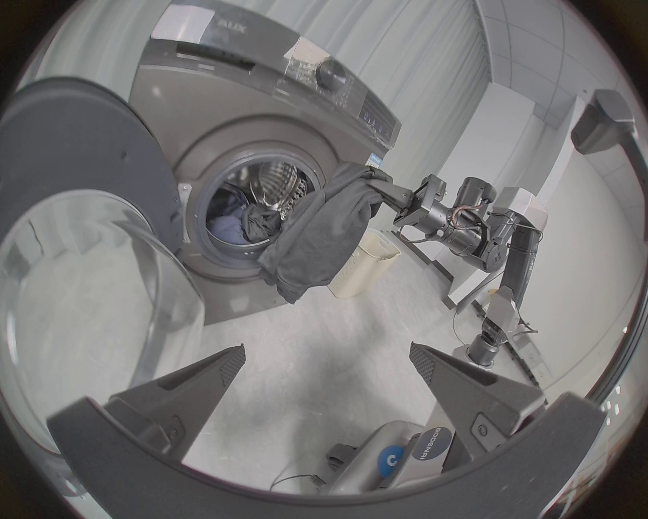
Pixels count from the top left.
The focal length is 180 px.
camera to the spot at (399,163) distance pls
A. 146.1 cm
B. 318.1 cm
A
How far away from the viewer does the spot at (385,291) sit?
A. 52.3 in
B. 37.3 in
A
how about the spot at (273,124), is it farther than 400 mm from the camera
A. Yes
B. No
B
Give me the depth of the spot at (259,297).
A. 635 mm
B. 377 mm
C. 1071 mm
A
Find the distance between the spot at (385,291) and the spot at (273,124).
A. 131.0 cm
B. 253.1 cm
A
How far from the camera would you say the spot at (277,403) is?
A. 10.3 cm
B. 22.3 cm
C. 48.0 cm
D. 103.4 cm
C
